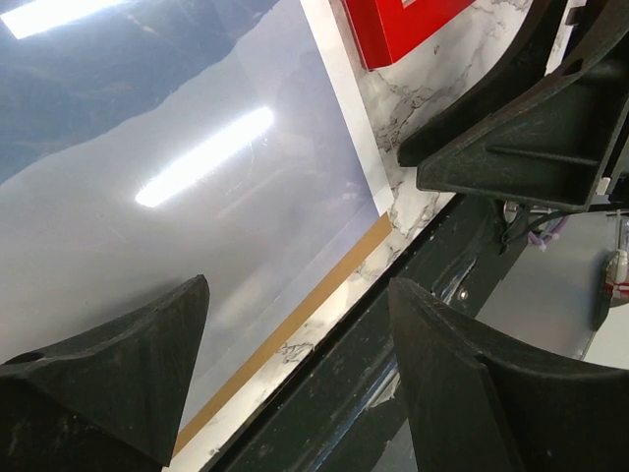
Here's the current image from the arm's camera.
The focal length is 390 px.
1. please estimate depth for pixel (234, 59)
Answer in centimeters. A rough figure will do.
15
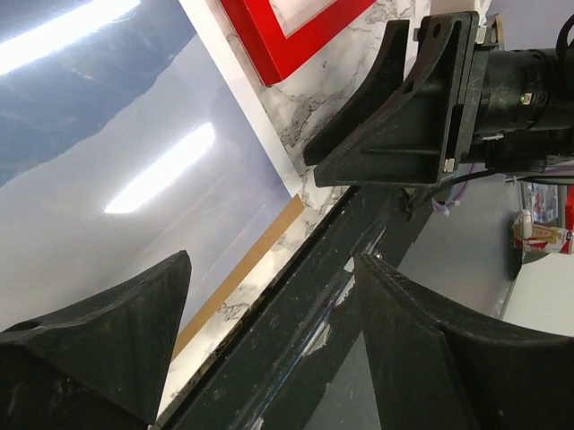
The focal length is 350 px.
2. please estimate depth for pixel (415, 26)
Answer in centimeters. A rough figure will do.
40
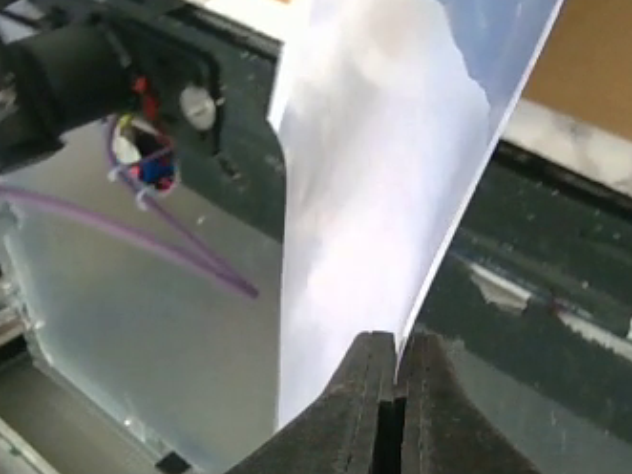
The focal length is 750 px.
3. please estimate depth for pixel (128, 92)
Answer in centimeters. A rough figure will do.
52
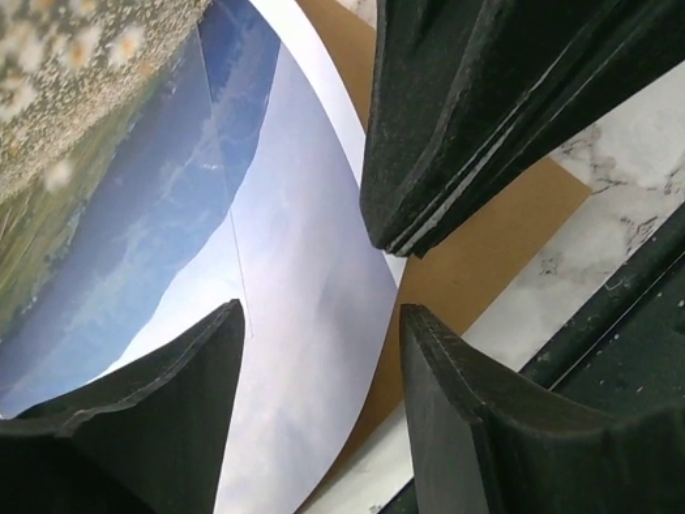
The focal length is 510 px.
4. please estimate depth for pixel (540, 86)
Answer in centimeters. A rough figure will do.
8
